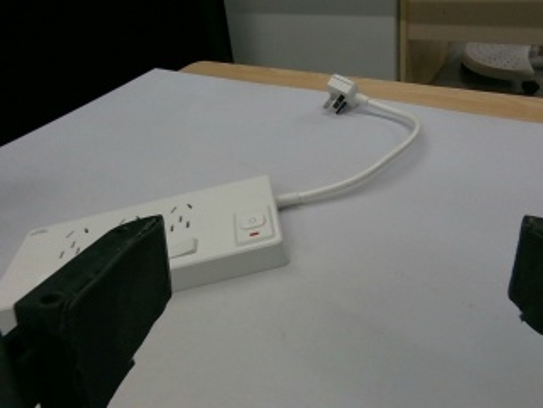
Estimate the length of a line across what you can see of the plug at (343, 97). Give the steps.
Physical size ≈ 3.8 cm
Opposite edges: (341, 112), (347, 78)
Size in pixels = √((347 − 341)² + (112 − 78)²) = 35 px
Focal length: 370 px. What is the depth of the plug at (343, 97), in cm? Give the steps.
Distance from the camera = focal length × physical size / size in pixels = 370 × 3.8 / 35 = 40.2 cm
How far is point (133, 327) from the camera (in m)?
0.075
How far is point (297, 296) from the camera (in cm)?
25.2
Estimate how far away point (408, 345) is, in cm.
21.3
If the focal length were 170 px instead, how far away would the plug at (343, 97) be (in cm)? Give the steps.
Distance from the camera = focal length × physical size / size in pixels = 170 × 3.8 / 35 = 18.5 cm
